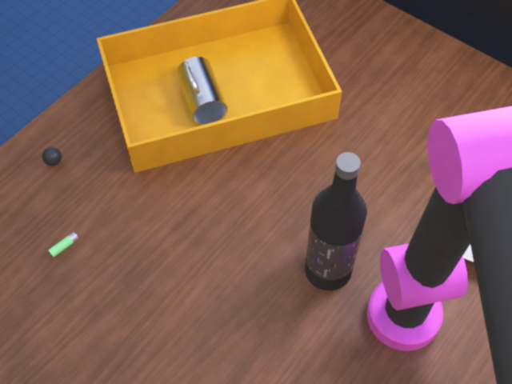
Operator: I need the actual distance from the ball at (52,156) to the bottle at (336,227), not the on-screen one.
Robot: 0.54 m.
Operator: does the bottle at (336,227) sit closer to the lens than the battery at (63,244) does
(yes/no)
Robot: Yes.
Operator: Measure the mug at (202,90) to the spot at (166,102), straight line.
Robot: 0.10 m.
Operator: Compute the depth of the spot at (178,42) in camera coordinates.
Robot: 1.37 m.
